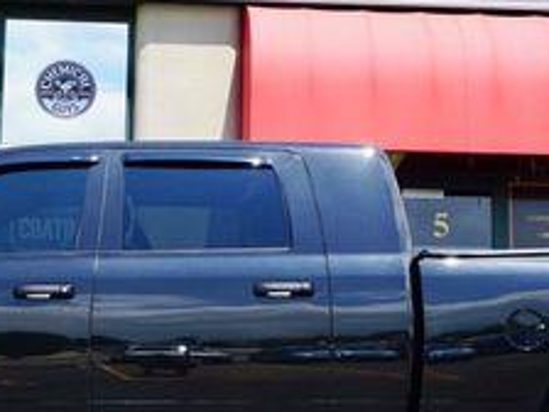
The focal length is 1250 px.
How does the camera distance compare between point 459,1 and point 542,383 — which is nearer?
point 542,383

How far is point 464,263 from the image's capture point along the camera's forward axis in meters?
5.96

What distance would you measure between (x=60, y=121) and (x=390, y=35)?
10.2 ft

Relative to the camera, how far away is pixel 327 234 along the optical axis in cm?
600

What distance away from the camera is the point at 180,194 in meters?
6.11

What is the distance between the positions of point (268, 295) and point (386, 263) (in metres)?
0.59

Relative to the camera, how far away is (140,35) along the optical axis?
11.7 m

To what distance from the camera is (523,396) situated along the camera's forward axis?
5.92 meters

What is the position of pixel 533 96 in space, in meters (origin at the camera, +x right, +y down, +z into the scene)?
(2.23, -0.94, 11.04)

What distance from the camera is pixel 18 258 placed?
582 centimetres

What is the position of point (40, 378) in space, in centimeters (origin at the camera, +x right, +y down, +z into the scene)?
(-107, 79, 564)

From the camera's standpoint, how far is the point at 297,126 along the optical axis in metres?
10.8

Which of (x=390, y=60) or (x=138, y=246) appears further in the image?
(x=390, y=60)

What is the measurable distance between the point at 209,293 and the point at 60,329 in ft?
2.32

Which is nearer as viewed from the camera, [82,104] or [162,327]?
[162,327]

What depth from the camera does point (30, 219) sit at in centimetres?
599

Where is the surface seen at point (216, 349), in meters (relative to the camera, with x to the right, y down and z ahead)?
(-0.26, 0.66, 5.71)

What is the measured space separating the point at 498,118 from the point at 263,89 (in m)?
2.04

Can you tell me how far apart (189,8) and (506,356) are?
21.8 feet

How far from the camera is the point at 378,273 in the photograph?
589 cm

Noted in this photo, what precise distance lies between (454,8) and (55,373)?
285 inches
